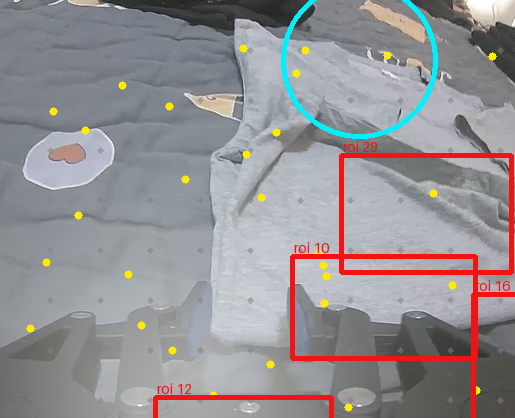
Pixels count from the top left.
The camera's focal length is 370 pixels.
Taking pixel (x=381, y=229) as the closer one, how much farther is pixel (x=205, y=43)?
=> That's about 164 mm.
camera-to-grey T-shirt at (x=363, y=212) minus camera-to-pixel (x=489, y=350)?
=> 185 mm more distance.
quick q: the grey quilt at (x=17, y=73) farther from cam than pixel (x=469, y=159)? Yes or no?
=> no
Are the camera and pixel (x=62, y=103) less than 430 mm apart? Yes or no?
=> yes
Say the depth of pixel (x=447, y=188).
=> Maybe 285 mm.
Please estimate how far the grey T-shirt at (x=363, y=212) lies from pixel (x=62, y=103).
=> It's about 260 mm.
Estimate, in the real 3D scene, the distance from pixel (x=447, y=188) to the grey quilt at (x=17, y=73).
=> Around 420 mm, point to point.
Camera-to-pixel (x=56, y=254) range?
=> I'd estimate 185 mm.
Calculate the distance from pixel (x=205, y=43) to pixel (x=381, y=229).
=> Around 308 mm, point to point.
